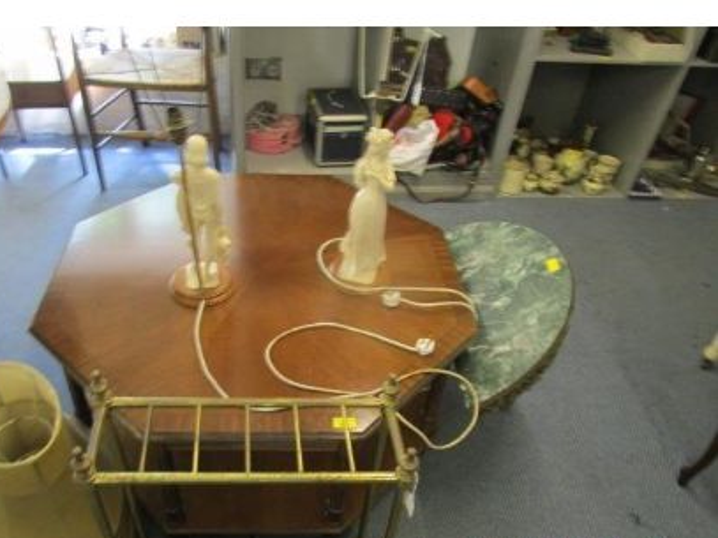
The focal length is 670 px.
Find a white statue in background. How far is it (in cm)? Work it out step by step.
Location: (367, 210)
Opposite edges: (357, 281), (381, 129)
Apparent size = √((381 - 357)² + (281 - 129)²) = 154 px
Real size ≈ 32.2 cm
Depth = focal length × real size / apparent size = 670 × 32.2 / 154 = 140.1 cm
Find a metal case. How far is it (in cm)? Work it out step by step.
Location: (336, 126)
Opposite edges: (332, 89), (339, 164)
Apparent size = √((339 - 332)² + (164 - 89)²) = 75 px
Real size ≈ 31.6 cm
Depth = focal length × real size / apparent size = 670 × 31.6 / 75 = 282.3 cm
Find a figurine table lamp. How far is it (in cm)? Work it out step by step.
Location: (201, 230)
Opposite edges: (196, 136), (207, 302)
Apparent size = √((207 - 196)² + (302 - 136)²) = 166 px
Real size ≈ 33.9 cm
Depth = focal length × real size / apparent size = 670 × 33.9 / 166 = 136.8 cm
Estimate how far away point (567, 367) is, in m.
2.131
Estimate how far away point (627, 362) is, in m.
2.155
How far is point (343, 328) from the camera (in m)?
1.421
